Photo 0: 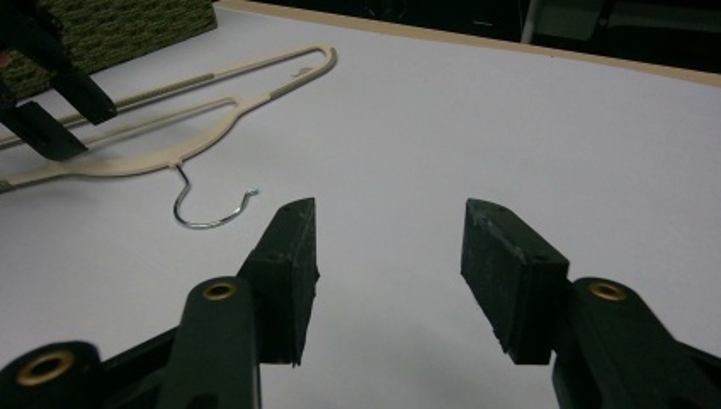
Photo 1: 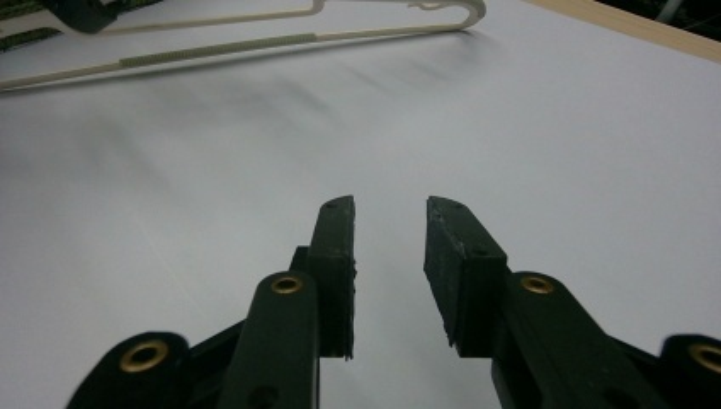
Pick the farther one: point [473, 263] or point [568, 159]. Point [568, 159].
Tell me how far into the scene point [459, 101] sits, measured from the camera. Approximately 26 cm.
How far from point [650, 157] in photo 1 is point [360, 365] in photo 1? Approximately 22 cm.
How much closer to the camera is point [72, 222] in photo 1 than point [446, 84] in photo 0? 16 cm.
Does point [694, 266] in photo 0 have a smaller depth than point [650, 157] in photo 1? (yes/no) Yes.
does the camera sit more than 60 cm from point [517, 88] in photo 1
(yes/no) No.
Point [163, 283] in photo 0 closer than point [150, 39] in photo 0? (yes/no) Yes.
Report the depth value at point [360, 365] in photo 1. Approximately 16 cm.
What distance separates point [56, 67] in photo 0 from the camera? Approximately 25 cm.
